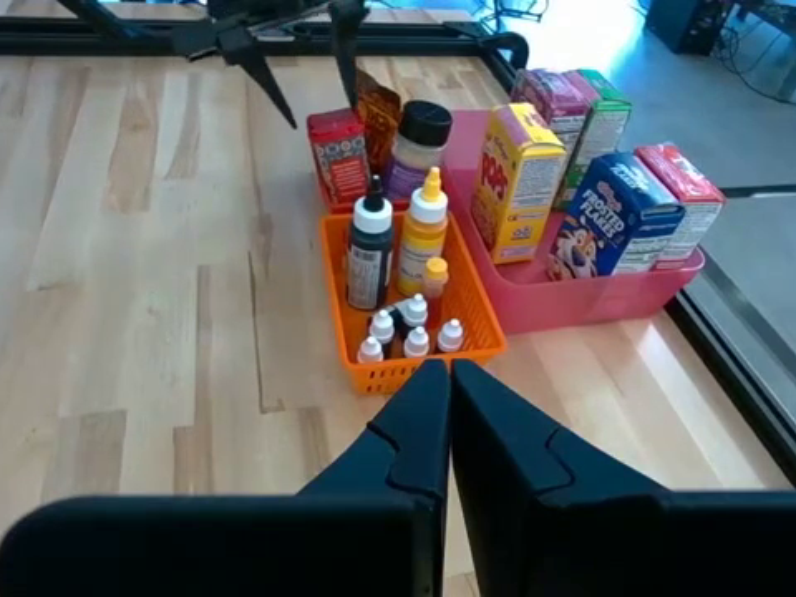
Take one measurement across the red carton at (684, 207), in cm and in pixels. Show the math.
Real size ≈ 8.8 cm
Endpoints: (675, 146), (692, 253)
Size in the image = √((692 - 675)² + (253 - 146)²) = 108 px
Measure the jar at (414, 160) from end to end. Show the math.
Real size ≈ 8.2 cm
Endpoints: (404, 198), (431, 102)
Size in the image = √((431 - 404)² + (198 - 102)²) = 100 px
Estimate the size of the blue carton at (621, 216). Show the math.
Real size ≈ 9.0 cm
Endpoints: (590, 275), (647, 170)
Size in the image = √((647 - 590)² + (275 - 170)²) = 119 px
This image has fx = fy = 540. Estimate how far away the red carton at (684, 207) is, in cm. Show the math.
Depth = focal length × real size / size in the image = 540 × 8.8 / 108 = 44.0 cm
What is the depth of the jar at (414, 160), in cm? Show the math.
Depth = focal length × real size / size in the image = 540 × 8.2 / 100 = 44.3 cm
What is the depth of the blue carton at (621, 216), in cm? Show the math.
Depth = focal length × real size / size in the image = 540 × 9.0 / 119 = 40.8 cm
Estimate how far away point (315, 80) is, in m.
0.704
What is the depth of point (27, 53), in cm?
66.8
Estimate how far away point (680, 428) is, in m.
0.405
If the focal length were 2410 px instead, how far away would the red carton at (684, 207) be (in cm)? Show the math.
Depth = focal length × real size / size in the image = 2410 × 8.8 / 108 = 196.4 cm
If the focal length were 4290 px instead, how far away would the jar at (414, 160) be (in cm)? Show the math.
Depth = focal length × real size / size in the image = 4290 × 8.2 / 100 = 351.8 cm
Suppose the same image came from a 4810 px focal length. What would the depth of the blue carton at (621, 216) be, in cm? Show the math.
Depth = focal length × real size / size in the image = 4810 × 9.0 / 119 = 363.8 cm
